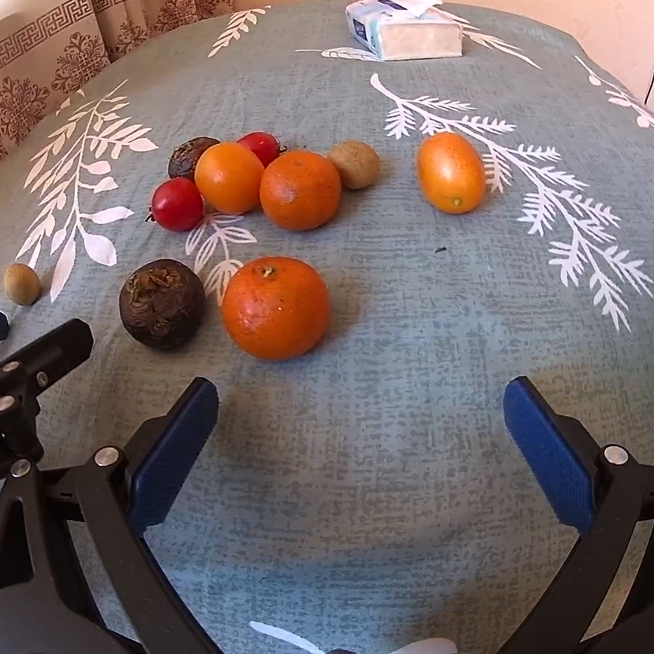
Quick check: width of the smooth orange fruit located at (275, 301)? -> I'd put it at 3.9 cm.
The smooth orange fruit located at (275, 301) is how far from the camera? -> I'd estimate 11.4 cm.
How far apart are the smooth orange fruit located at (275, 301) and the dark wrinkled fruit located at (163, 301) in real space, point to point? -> The distance is about 5.4 cm.
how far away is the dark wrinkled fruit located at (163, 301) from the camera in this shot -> Somewhere near 13.0 cm.
